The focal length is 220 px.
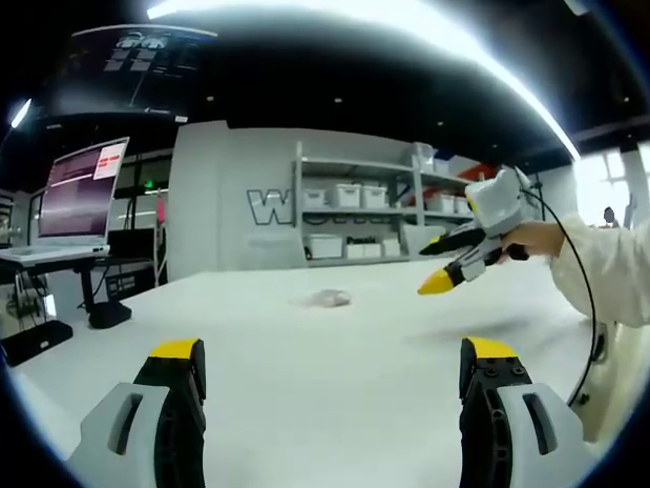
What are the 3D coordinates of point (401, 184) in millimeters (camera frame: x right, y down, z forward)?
(1237, -964, 3387)

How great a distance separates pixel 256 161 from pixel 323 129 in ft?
3.84

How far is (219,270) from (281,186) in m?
1.39

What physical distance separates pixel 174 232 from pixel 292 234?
1785 mm

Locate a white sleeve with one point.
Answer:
(611, 268)

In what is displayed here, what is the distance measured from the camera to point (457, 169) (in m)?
3.74

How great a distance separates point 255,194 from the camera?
2840 mm

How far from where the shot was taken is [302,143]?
3067mm

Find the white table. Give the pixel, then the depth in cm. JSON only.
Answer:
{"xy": [307, 413], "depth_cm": 13.2}

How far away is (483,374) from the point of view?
6.1cm

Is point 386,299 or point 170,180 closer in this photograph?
point 386,299

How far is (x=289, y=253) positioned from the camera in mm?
1509

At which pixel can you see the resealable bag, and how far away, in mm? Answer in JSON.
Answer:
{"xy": [330, 299], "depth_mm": 450}

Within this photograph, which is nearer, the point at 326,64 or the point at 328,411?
the point at 328,411

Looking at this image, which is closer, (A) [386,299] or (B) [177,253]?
(A) [386,299]

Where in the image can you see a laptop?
(81,199)

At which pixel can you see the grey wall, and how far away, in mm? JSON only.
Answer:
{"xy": [223, 203], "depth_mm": 2692}

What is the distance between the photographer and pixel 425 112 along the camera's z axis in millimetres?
2623

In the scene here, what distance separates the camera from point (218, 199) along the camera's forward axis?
2586 millimetres

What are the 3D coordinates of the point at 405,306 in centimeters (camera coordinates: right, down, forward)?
(15.9, 12.3, 41.0)

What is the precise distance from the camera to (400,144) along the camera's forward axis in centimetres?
355.2

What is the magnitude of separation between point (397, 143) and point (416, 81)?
152.8 cm
